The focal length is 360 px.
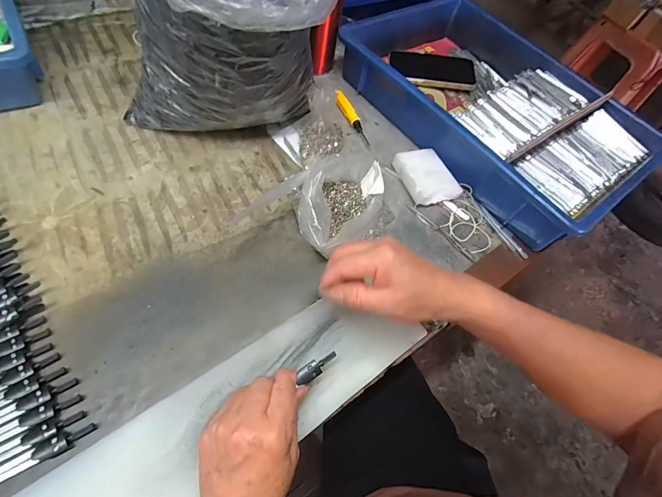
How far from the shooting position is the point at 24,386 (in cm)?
28.9

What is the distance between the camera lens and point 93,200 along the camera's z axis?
39.3 centimetres

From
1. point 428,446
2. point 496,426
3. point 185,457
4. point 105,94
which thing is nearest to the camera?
point 185,457

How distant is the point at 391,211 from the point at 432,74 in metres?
0.356

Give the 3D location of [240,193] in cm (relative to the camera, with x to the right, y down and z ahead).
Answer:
(-11.0, -6.7, 43.1)

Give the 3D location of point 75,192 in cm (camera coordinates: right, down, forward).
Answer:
(-28.4, -6.2, 39.5)

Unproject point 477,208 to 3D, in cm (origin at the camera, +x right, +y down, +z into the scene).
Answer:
(19.5, -5.3, 47.5)

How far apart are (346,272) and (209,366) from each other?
162mm

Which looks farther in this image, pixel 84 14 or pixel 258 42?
pixel 84 14

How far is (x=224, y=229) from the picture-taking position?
0.402 meters

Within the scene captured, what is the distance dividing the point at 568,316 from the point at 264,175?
1.164 metres

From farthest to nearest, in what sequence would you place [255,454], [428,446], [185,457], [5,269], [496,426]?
[496,426] → [428,446] → [5,269] → [185,457] → [255,454]

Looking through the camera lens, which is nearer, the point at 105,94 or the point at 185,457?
the point at 185,457

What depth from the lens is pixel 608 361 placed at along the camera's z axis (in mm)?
271

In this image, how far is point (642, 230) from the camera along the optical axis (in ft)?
4.496

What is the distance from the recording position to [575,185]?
44.9cm

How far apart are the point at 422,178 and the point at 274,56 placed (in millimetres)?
228

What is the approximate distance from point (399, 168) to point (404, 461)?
1.153ft

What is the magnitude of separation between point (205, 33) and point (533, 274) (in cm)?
123.4

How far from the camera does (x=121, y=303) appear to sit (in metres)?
0.344

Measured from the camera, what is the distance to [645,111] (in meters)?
1.529

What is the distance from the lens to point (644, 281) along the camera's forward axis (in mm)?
1228
